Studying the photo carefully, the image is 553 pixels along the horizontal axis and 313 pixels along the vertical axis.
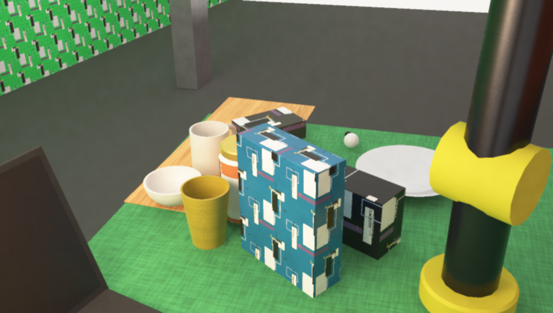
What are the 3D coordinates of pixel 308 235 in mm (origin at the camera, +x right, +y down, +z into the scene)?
(41, 103, 750)

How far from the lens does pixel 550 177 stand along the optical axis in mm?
1072

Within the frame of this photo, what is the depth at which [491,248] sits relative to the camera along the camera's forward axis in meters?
0.699

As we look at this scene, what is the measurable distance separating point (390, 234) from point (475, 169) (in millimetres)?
241

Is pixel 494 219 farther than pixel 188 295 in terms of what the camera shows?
No

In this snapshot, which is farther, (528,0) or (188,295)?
(188,295)

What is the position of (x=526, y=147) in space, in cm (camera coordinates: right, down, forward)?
(28.0, -1.0, 64.4)

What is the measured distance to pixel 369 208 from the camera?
0.834m

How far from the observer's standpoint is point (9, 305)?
0.681 m

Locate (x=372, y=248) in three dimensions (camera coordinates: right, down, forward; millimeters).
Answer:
(142, 137, 859)

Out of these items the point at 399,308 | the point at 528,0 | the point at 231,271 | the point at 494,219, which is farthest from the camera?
the point at 231,271

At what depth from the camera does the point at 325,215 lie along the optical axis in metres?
0.740

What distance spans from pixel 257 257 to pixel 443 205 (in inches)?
13.66

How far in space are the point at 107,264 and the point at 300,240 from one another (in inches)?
11.97

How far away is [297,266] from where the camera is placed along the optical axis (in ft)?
2.600

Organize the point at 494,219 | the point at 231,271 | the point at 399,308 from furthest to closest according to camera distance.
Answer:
the point at 231,271
the point at 399,308
the point at 494,219

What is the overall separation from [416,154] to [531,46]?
0.551 meters

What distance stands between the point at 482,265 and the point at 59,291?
0.533m

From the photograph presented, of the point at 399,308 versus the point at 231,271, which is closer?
the point at 399,308

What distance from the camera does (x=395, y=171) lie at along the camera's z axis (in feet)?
3.575

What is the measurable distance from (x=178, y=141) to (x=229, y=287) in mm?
2162

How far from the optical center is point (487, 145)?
64.5cm

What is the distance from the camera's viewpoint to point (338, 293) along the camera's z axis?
798mm
